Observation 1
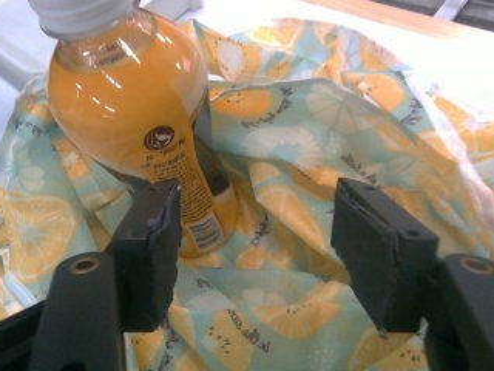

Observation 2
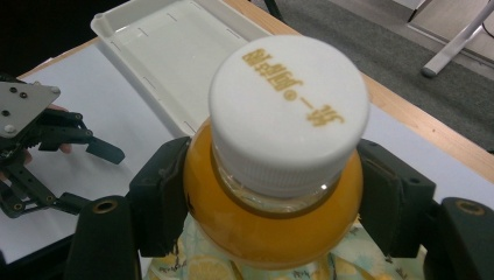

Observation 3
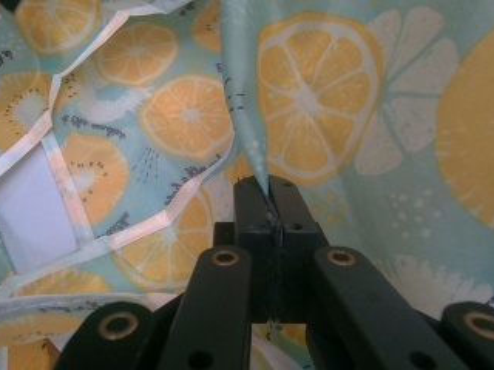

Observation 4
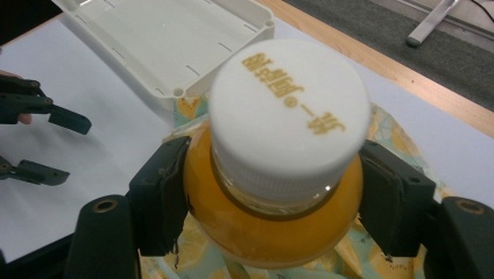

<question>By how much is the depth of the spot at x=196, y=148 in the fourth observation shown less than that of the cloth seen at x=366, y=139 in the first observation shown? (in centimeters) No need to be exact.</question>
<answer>10 cm</answer>
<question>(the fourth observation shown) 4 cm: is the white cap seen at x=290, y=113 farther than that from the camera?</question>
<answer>yes</answer>
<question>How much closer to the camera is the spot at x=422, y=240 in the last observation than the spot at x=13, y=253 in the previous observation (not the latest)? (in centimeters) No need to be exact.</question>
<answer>8 cm</answer>
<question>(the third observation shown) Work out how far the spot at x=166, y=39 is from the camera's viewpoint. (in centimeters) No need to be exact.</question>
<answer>18 cm</answer>
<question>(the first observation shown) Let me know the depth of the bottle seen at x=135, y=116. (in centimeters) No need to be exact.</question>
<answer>11 cm</answer>
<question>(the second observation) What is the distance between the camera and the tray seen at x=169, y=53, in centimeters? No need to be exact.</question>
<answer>43 cm</answer>
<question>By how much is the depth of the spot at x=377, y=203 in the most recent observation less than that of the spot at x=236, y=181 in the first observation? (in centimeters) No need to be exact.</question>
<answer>13 cm</answer>
